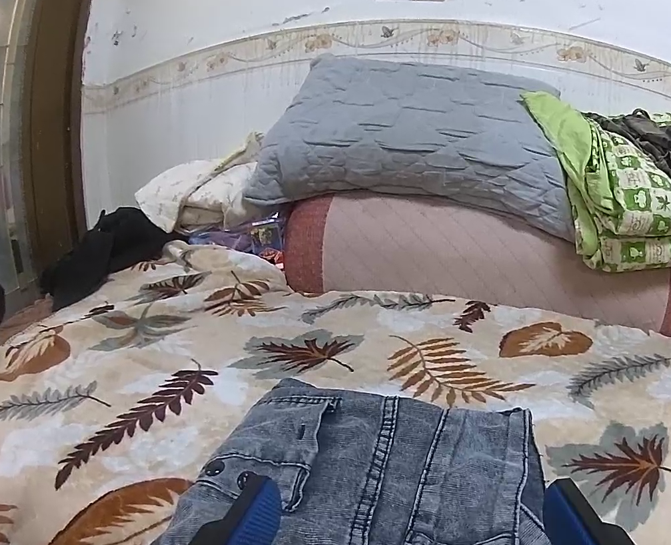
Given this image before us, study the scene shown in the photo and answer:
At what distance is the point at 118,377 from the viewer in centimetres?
43.9

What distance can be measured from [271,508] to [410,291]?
0.617 meters

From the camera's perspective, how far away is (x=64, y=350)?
0.491m

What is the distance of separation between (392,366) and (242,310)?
0.290 metres

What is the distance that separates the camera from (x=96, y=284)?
75.6 centimetres

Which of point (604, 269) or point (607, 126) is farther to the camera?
point (607, 126)

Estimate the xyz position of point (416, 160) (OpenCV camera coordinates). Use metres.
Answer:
(0.127, -0.190, 0.661)

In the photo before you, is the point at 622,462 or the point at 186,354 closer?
the point at 622,462

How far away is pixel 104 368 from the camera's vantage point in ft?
1.504

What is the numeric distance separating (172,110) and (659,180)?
1.212 meters

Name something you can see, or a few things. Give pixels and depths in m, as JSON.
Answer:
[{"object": "black garment", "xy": [102, 250], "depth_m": 0.779}, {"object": "pink bolster", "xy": [488, 263], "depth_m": 0.648}, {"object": "leaf-patterned blanket", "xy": [448, 360], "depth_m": 0.469}, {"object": "grey pillow", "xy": [408, 146], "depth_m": 0.665}]

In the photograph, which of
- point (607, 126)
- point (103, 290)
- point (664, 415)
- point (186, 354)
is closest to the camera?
point (664, 415)

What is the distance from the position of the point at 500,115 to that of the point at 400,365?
0.501m

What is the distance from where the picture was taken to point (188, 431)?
35.2 centimetres

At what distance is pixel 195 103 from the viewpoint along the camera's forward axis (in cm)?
108.8

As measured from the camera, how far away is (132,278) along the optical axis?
78.8 centimetres

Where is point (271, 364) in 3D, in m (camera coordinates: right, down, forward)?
(-0.076, 0.105, 0.468)

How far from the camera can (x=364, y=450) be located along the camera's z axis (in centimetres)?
25.3
